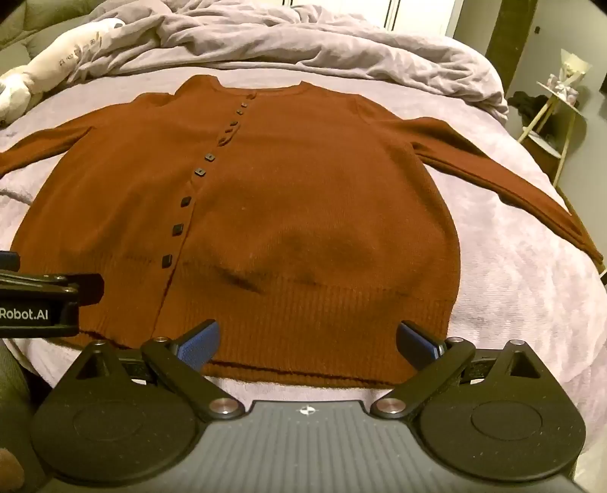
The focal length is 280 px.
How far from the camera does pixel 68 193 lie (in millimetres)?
233

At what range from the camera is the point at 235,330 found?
0.608 feet

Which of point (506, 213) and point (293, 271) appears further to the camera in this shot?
point (506, 213)

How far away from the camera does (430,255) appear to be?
0.222 m

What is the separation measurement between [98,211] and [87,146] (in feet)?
0.554

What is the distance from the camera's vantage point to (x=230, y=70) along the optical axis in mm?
572

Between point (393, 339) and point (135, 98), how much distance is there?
0.588 metres

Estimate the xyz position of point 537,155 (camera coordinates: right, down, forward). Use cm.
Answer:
(179.7, -78.8, 156.0)

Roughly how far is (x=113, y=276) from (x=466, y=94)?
89.5 cm

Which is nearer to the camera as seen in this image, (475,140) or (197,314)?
(197,314)

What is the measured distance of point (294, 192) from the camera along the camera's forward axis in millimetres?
256

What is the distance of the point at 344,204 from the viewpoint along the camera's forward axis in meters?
0.254

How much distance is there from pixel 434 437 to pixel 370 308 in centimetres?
15.6

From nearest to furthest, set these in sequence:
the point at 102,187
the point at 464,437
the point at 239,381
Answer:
the point at 464,437, the point at 239,381, the point at 102,187

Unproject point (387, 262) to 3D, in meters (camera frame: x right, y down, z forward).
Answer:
(0.064, 0.006, 0.220)

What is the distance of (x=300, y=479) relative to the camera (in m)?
0.037

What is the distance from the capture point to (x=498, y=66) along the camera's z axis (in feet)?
7.448

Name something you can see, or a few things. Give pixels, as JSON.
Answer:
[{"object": "small pale side table", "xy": [544, 148]}]
